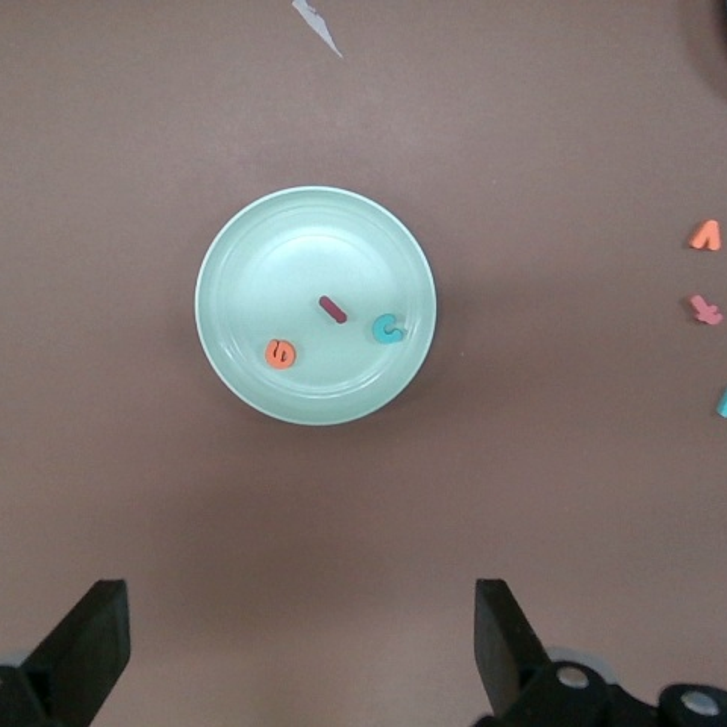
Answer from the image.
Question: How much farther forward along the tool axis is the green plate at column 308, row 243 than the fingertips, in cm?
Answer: 33.1 centimeters

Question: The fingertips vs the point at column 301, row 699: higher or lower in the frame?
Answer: higher

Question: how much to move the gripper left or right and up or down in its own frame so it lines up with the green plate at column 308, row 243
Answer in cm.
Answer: left: 1.7 centimeters and up: 13.8 centimeters

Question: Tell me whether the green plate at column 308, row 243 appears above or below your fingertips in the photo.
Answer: above

